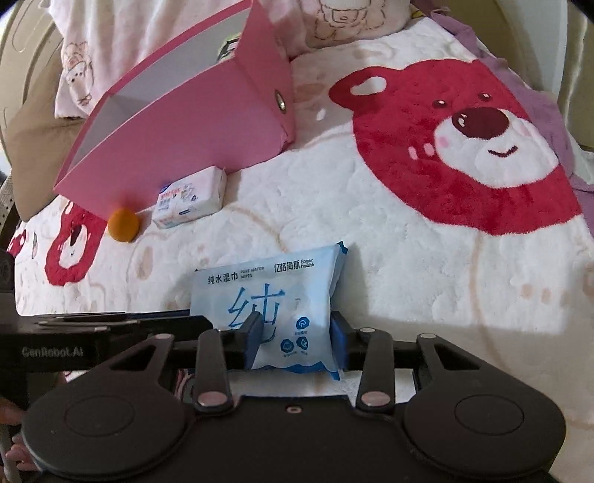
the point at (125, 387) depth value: 2 in.
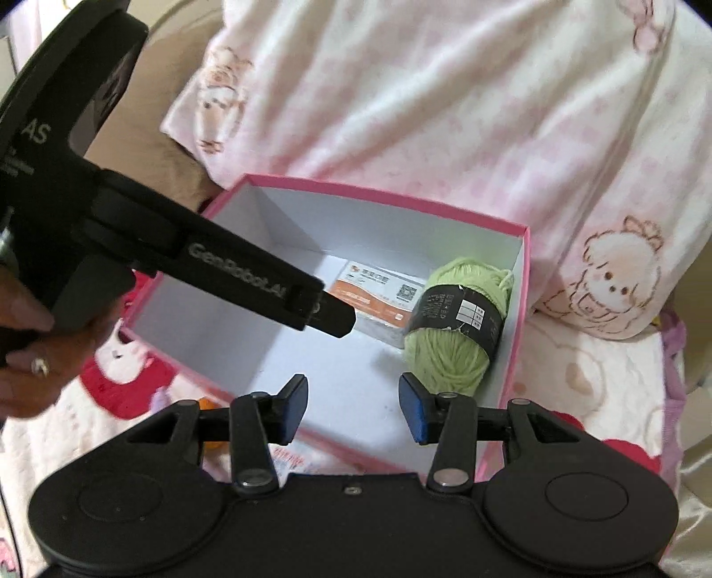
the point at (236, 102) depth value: 12 in.
